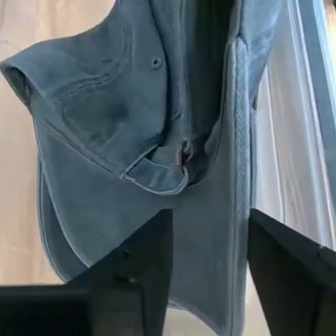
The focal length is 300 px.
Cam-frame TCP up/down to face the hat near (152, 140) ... Up
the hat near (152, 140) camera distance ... 5.8 in
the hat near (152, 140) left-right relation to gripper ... Left
